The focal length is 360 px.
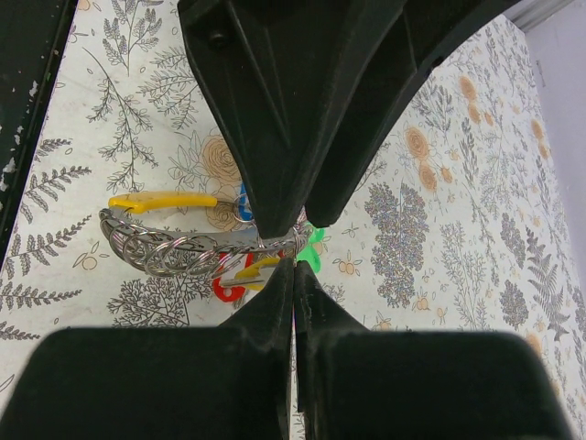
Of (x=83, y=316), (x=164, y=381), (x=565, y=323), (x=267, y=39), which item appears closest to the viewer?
(x=164, y=381)

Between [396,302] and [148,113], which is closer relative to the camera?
[148,113]

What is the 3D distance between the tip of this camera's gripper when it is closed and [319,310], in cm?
5.9

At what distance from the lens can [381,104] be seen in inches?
5.37

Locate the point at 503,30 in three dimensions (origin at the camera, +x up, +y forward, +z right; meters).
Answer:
(0.350, 0.641, 0.374)

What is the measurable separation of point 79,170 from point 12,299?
78 mm

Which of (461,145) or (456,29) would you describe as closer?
(456,29)

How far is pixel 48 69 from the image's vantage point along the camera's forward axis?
0.701 ft

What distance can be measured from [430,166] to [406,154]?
40 millimetres

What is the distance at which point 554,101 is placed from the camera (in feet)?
2.14

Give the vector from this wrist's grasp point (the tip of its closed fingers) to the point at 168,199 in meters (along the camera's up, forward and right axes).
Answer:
(0.034, 0.072, -0.078)

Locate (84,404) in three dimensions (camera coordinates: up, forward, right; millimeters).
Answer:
(-15, 30, -18)

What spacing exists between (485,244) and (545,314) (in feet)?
0.47

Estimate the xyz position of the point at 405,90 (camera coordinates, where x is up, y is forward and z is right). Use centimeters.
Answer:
(5.0, 13.4, 4.1)

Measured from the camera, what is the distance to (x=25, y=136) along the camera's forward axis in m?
0.20

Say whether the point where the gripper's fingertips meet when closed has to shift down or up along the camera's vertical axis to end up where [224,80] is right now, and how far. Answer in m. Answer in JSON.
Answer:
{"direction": "up", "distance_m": 0.067}

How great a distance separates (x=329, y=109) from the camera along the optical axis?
4.04 inches

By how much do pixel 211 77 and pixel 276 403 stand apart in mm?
103

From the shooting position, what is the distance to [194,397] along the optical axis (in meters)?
0.03

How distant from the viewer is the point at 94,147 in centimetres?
21.7

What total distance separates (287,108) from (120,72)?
7.28 inches

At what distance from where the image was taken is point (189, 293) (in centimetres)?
22.6

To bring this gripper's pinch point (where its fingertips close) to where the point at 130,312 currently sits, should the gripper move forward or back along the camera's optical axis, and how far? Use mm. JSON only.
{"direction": "forward", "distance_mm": 57}

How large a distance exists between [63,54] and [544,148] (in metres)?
0.69

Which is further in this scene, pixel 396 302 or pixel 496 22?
pixel 496 22

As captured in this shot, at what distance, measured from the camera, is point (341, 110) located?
0.348 feet

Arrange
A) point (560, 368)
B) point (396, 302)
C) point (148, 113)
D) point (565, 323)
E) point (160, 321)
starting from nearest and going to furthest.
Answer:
1. point (160, 321)
2. point (148, 113)
3. point (396, 302)
4. point (560, 368)
5. point (565, 323)
